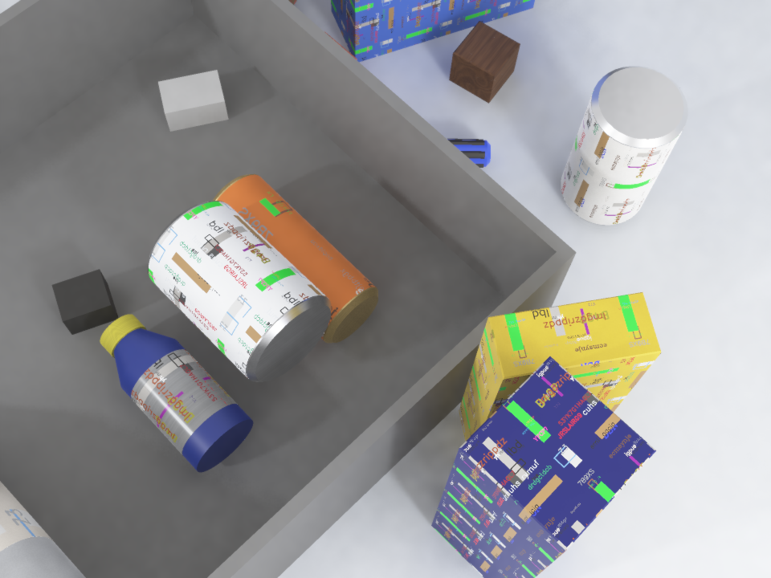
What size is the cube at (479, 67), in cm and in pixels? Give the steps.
Physical span: about 5.2 cm
Endpoints: (466, 90), (500, 32)
Apparent span = sqrt((500 - 466)^2 + (90 - 32)^2) = 67 px
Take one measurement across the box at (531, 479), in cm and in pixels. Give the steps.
Physical span: about 6.9 cm
Endpoints: (477, 430), (585, 528)
Apparent span = sqrt((585 - 477)^2 + (528 - 430)^2) = 146 px
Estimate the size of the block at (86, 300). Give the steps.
Physical span: about 3.7 cm
Endpoints: (59, 310), (110, 293)
Apparent span = sqrt((110 - 59)^2 + (310 - 293)^2) = 54 px
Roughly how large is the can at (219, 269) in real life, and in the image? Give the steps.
Physical span: about 12.6 cm
Endpoints: (171, 221), (305, 355)
Apparent span = sqrt((305 - 171)^2 + (355 - 221)^2) = 190 px
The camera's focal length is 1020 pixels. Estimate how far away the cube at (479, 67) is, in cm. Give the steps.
Depth = focal length * physical span / apparent span = 1020 * 5.2 / 67 = 79.2 cm
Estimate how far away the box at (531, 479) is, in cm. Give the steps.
Depth = focal length * physical span / apparent span = 1020 * 6.9 / 146 = 48.2 cm
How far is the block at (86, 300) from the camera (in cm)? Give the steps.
Depth = focal length * physical span / apparent span = 1020 * 3.7 / 54 = 69.9 cm
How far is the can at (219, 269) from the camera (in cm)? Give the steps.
Depth = focal length * physical span / apparent span = 1020 * 12.6 / 190 = 67.6 cm
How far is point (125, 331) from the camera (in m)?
0.699
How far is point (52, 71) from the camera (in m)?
0.775
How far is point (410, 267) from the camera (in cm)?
76.7
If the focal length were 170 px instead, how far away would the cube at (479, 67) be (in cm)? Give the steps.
Depth = focal length * physical span / apparent span = 170 * 5.2 / 67 = 13.2 cm
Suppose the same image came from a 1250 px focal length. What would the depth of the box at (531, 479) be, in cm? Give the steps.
Depth = focal length * physical span / apparent span = 1250 * 6.9 / 146 = 59.1 cm
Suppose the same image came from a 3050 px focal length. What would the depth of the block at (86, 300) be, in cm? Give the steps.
Depth = focal length * physical span / apparent span = 3050 * 3.7 / 54 = 209.0 cm
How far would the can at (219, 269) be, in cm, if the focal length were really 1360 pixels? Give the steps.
Depth = focal length * physical span / apparent span = 1360 * 12.6 / 190 = 90.2 cm
